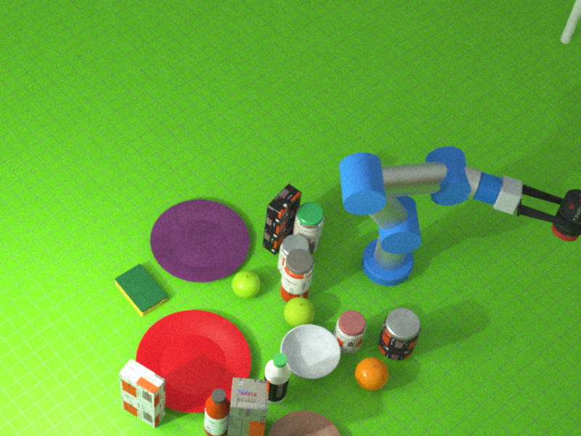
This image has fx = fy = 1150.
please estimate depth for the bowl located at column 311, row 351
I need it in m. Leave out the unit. 2.70
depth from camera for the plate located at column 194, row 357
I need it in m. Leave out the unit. 2.67
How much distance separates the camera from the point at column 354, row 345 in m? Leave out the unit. 2.67
